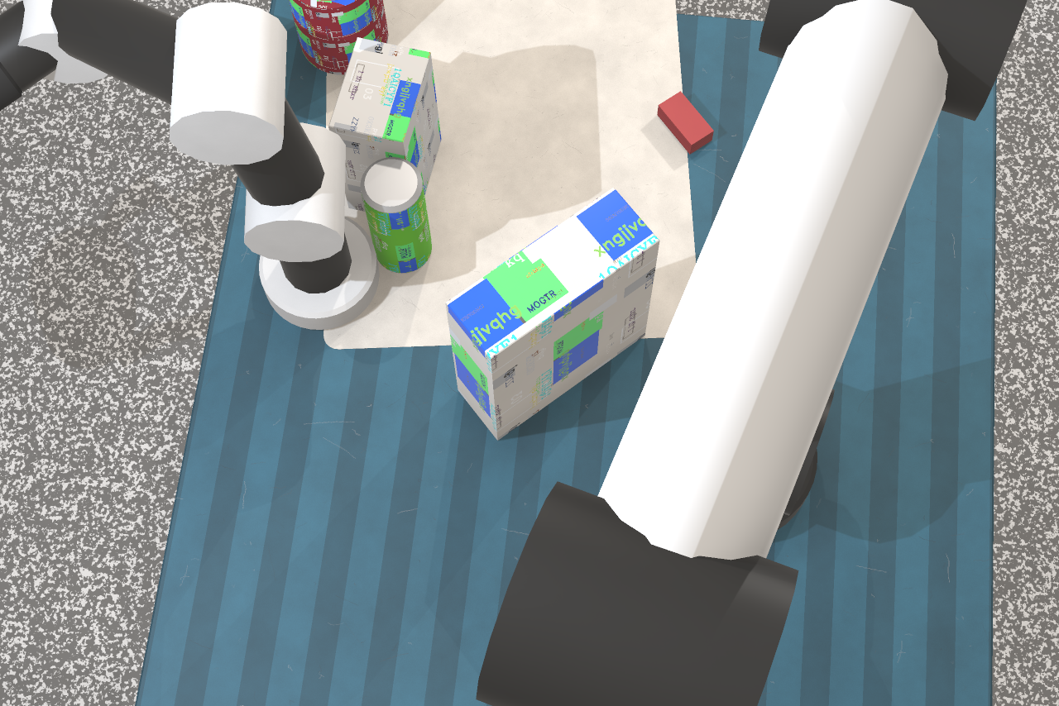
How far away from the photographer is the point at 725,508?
0.74 meters

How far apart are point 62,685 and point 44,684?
25mm

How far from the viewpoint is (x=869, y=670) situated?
136.7cm

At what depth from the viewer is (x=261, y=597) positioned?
4.572 feet

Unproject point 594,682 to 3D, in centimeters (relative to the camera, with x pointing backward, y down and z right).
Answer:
(-71.2, 14.4, 2.8)

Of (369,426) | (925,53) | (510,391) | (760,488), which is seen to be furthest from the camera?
(369,426)

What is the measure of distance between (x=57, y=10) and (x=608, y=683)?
860 mm

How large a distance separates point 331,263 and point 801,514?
46.1cm

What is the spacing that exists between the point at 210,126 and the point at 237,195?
0.39 metres

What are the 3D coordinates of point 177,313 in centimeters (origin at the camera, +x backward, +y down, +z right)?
(-240.4, -5.8, -51.8)

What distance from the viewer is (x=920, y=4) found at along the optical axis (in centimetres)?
80.1

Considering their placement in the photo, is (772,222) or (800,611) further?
(800,611)

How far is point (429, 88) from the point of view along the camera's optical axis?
143.7 centimetres

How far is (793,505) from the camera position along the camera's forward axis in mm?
1303

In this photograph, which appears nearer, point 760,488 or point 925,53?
point 760,488

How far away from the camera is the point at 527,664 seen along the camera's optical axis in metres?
0.72

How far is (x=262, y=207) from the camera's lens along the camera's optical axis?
1297 millimetres
